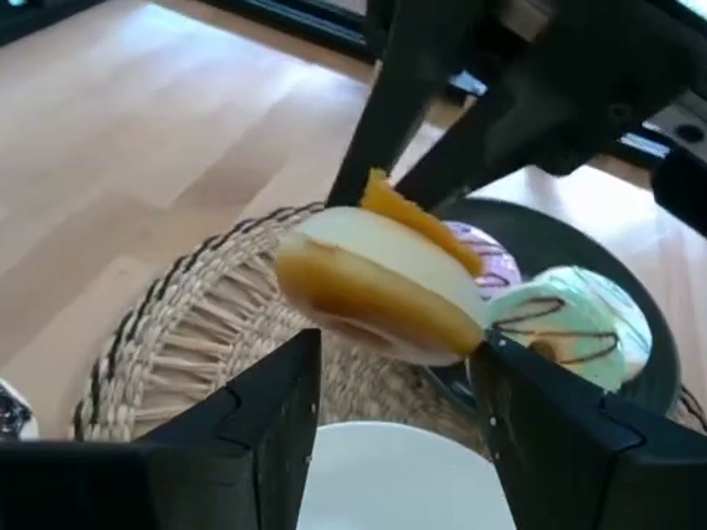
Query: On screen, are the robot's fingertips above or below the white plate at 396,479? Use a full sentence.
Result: The robot's fingertips appear above the white plate at 396,479 in the shot.
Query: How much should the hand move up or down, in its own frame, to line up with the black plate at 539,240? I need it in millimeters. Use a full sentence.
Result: In the gripper's frame, the vertical correction needed to align with the black plate at 539,240 is 49 mm down.
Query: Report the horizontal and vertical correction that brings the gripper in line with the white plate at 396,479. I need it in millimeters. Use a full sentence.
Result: The lateral and vertical move bringing the gripper in line with the white plate at 396,479 is 18 mm to the right and 126 mm down.
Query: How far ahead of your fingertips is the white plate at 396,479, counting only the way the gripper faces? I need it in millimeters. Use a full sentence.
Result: The approach-axis offset between the TCP and the white plate at 396,479 is 93 mm.
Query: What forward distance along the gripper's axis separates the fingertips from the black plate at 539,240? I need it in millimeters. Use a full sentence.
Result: Counting only the direction the gripper points, the black plate at 539,240 is ahead of the jaw tips by 257 mm.
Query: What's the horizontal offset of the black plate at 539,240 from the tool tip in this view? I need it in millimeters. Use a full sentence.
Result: With respect to the gripper tips, the lateral displacement of the black plate at 539,240 is 143 mm to the right.
